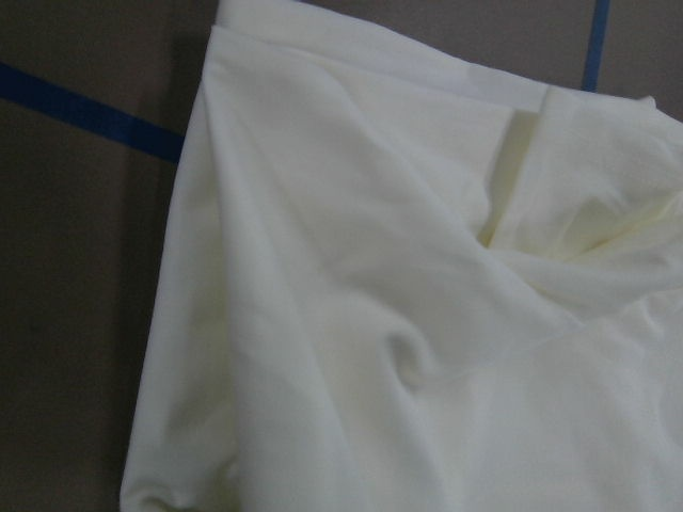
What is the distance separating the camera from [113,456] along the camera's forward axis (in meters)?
0.15

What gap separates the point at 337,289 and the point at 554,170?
0.11 meters

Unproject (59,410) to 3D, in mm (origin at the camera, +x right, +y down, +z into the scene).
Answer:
(-85, 46, 148)

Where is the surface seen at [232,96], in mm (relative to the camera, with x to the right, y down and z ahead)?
(-37, -54, 166)

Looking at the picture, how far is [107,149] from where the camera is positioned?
0.16 m

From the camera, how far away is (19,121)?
14.8 cm

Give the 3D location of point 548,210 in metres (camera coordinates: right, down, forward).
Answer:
(0.089, -0.021, 0.214)

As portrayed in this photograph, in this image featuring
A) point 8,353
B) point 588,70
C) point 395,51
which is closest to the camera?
point 8,353

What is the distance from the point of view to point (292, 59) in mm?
171

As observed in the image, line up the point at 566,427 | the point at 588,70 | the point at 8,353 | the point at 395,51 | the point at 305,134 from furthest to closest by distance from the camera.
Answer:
the point at 588,70 > the point at 566,427 > the point at 395,51 > the point at 305,134 > the point at 8,353

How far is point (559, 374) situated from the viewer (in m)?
0.22

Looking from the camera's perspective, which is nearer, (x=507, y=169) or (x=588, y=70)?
(x=507, y=169)

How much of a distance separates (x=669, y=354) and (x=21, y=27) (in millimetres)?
305

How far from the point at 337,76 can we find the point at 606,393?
0.19m

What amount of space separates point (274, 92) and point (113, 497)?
0.460 feet

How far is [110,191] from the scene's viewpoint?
15.7 centimetres

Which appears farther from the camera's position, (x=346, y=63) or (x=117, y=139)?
(x=346, y=63)

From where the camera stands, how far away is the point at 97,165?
15.6 centimetres

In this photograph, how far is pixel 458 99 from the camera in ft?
0.66

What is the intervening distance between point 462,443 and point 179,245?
0.430ft

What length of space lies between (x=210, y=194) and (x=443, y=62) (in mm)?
111

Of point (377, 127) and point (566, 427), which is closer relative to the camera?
point (377, 127)

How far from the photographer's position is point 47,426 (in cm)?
14.7
